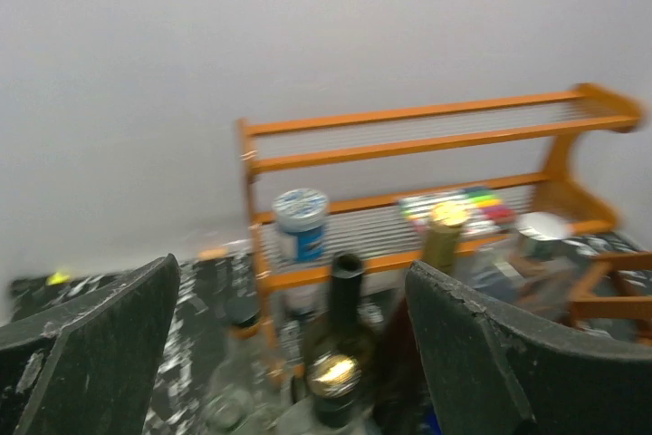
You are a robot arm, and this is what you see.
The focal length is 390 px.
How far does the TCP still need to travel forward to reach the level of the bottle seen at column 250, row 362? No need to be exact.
About 4 centimetres.
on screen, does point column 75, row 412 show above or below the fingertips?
Below.
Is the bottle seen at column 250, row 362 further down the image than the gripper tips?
Yes.
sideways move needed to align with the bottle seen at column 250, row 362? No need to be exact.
Left by 4 centimetres.
